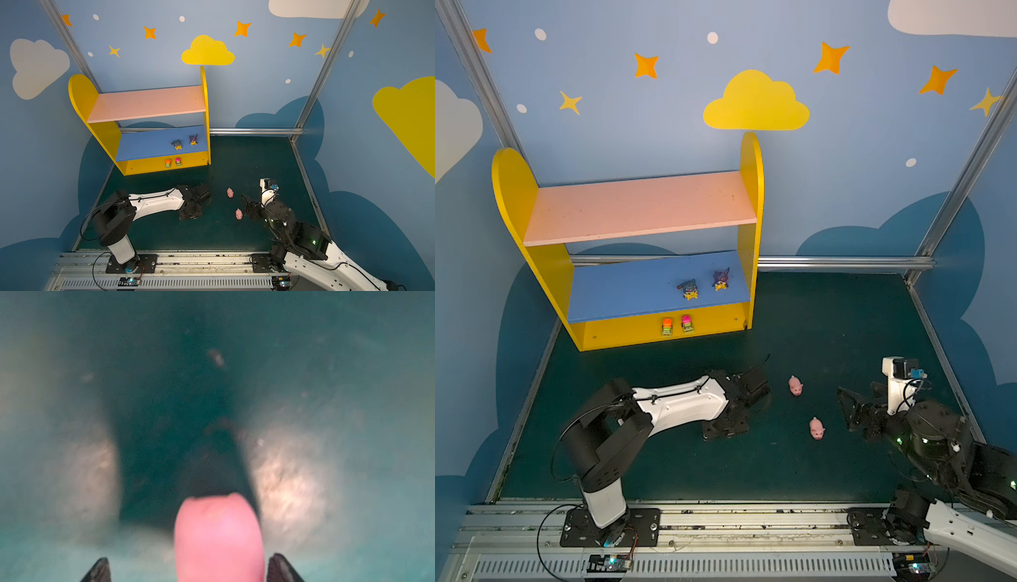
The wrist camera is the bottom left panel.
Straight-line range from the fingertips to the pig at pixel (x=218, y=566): 1.5 centimetres.
